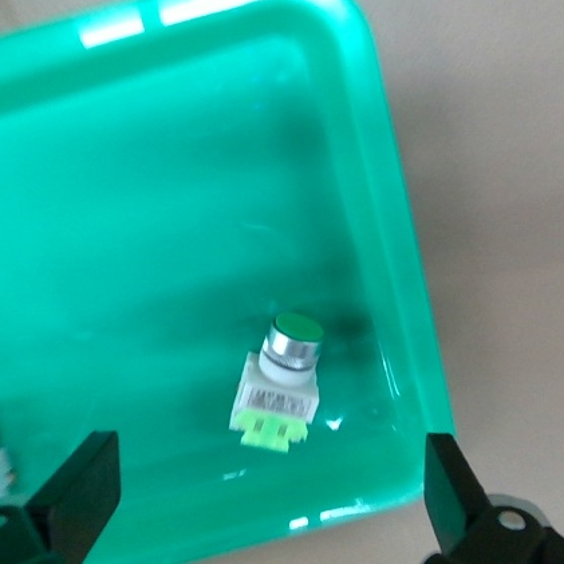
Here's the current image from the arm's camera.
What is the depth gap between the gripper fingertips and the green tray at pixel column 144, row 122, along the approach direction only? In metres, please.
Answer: 0.071
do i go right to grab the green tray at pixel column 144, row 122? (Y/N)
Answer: N
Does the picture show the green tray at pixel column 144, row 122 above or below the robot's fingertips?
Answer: above
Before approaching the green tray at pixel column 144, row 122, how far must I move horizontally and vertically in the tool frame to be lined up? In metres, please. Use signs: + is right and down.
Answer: [-0.061, -0.111]
